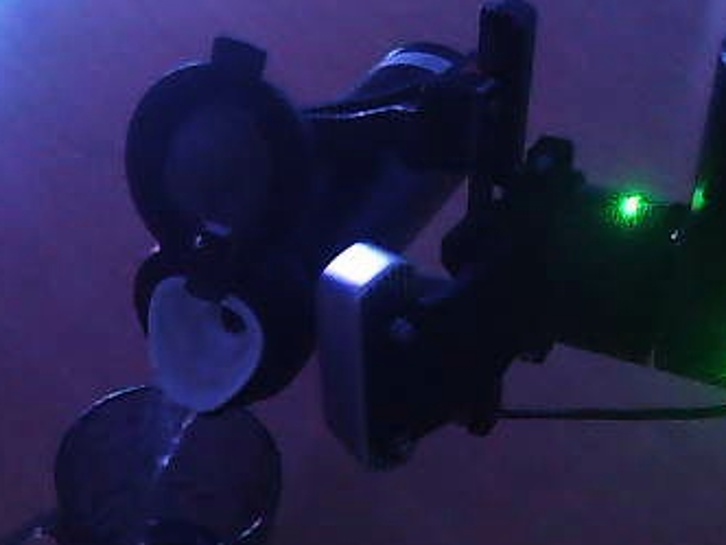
Input: Relative to the camera, is the black thermos cup at x=370, y=171 farther off than the spot at pixel x=88, y=401?
A. Yes
B. No
Output: B
Input: Estimate the distance from the camera to the spot at pixel x=101, y=49.
A. 28.8 inches
B. 64.8 inches
C. 19.2 inches
D. 43.2 inches
Output: A
Input: If you stretched a string from the black thermos cup at x=370, y=171 straight to the spot at pixel x=445, y=497, how long would it be?
A. 16.4 inches
B. 35.6 inches
C. 7.6 inches
D. 76.8 inches
Output: C
Input: the spot at pixel x=445, y=497 or the spot at pixel x=173, y=489 nearer to camera
A. the spot at pixel x=173, y=489
B. the spot at pixel x=445, y=497
Output: A
